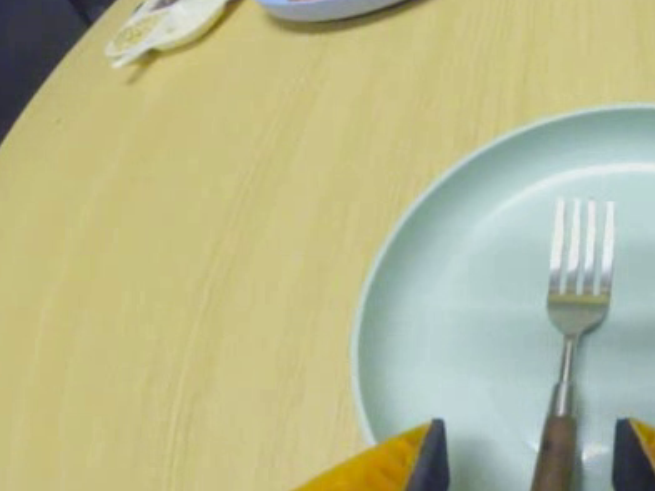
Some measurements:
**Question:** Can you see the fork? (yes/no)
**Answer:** Yes.

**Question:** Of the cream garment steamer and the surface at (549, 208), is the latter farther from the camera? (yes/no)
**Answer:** Not in the image.

